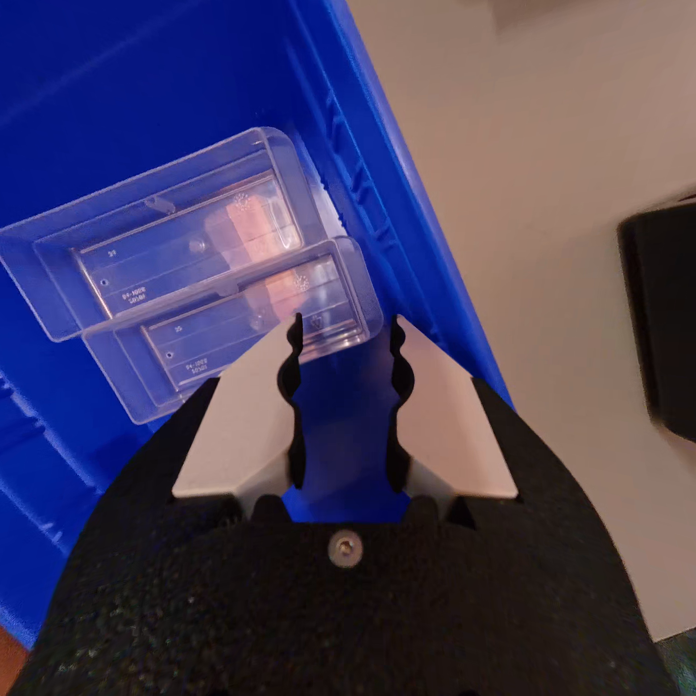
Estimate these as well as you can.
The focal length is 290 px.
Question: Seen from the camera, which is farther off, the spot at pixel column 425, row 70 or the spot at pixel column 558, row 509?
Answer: spot at pixel column 425, row 70

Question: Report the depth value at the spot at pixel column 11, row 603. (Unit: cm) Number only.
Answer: 11.7

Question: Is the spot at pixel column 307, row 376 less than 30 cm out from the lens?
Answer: Yes

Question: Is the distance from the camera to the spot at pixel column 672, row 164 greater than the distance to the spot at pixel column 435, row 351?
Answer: Yes

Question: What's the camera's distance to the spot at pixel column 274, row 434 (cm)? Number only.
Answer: 7.5

